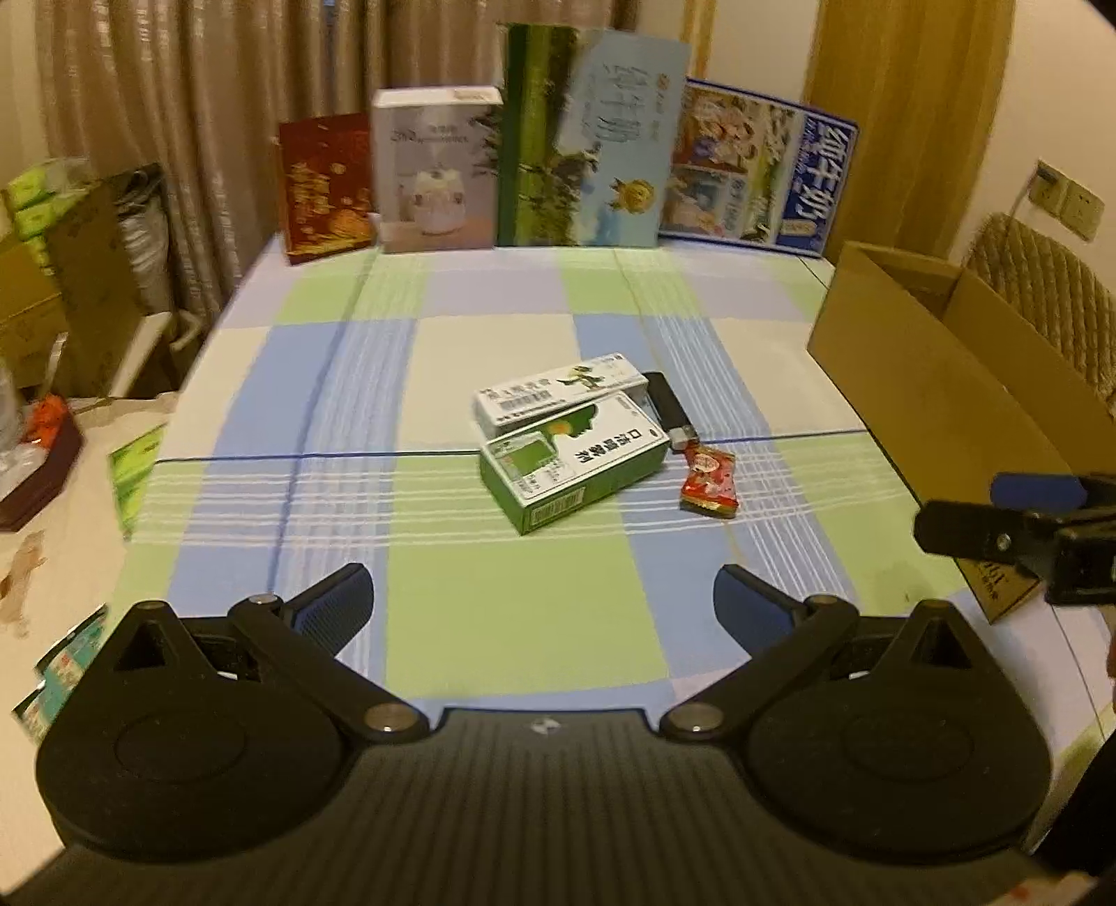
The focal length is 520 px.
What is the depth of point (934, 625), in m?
0.071
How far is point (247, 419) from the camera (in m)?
0.363
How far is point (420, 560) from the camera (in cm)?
29.7
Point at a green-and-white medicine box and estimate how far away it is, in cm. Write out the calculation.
Pixel: (575, 457)
Opposite edges: (492, 493), (653, 421)
Apparent span = √((653 − 492)² + (493 − 421)²) = 176 px
Actual span ≈ 11.9 cm
Distance from the camera = focal length × actual span ÷ apparent span = 520 × 11.9 ÷ 176 = 35.2 cm
